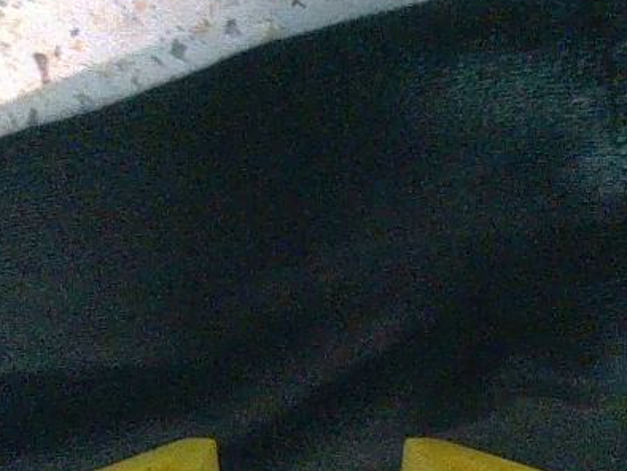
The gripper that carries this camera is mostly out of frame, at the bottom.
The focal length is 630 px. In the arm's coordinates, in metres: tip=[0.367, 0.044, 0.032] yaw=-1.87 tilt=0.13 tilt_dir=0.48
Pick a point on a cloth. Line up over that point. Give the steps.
Cloth: pixel (494, 218)
Where the gripper would land: (319, 382)
Gap right in the image ≈ 0.028 m
Gap up in the image ≈ 0.033 m
Image right, in the arm's axes = (cos(yaw), sin(yaw)) = (cos(-1.87), sin(-1.87)) = (-0.295, -0.956)
Image up, in the arm's axes = (-sin(yaw), cos(yaw)) = (0.956, -0.295)
Move = gap right × image right + gap up × image up = 0.028 × (-0.295, -0.956) + 0.033 × (0.956, -0.295) = (0.023, -0.037) m
New position = tip + move = (0.367, 0.044) + (0.023, -0.037) = (0.390, 0.007) m
Distance to move = √(0.023² + (-0.037)²) = 0.044 m
Already lined up (within 0.02 m)? 0.044 ≥ 0.02, so no
